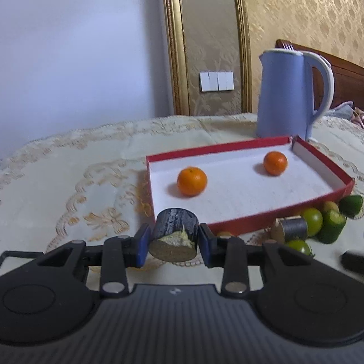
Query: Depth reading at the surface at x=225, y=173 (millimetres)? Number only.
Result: 356
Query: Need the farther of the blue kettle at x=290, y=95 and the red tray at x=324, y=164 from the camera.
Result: blue kettle
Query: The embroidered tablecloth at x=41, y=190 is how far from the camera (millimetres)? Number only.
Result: 352
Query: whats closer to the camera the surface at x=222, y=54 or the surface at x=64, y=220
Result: surface at x=64, y=220
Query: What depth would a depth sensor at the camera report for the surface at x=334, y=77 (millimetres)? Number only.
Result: 1016
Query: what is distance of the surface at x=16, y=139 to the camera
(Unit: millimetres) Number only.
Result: 803
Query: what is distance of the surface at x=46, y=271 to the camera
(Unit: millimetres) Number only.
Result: 61
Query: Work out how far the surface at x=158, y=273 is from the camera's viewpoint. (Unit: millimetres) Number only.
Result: 202
